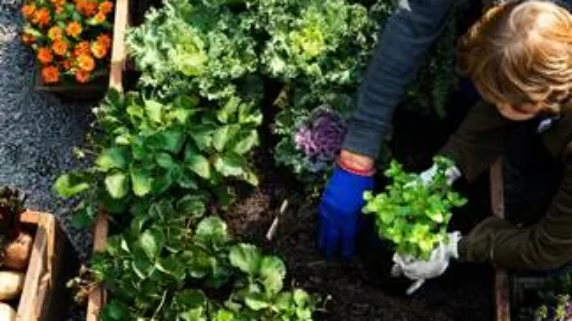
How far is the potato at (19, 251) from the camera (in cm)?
296.1
